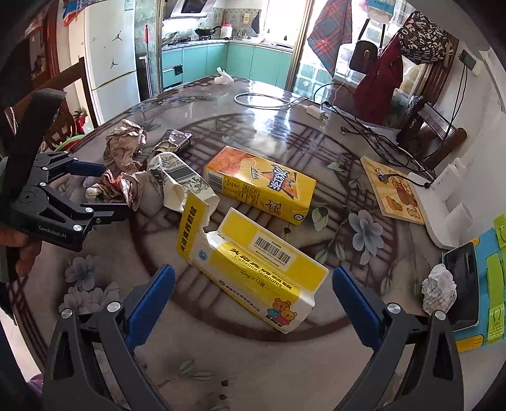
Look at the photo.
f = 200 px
From this photo, how wide is the yellow box at (281, 192) (mm)?

63 millimetres

Compute the depth of the yellow box at (281, 192) in camera coordinates. (in mm)

217 millimetres

Please estimate the real-world length of the yellow box at (281, 192), taking its longest visible dimension. (in mm)

131 millimetres

